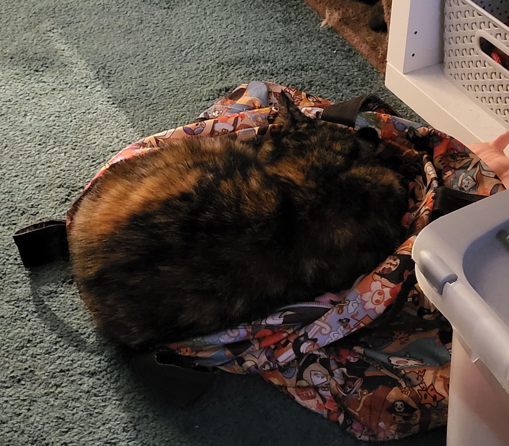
Input: Any idea how wide the tortoiseshell cat seen at (231, 229) is?
Output: around 192mm
Input: What's your best estimate of how long the tortoiseshell cat seen at (231, 229) is?
Output: around 351mm
Input: Not the length, the width: how wide is the patterned fabric bag?
Output: around 371mm
Input: How much distance separates the camera from the black fabric strap seen at (172, 376)?
Output: around 873mm
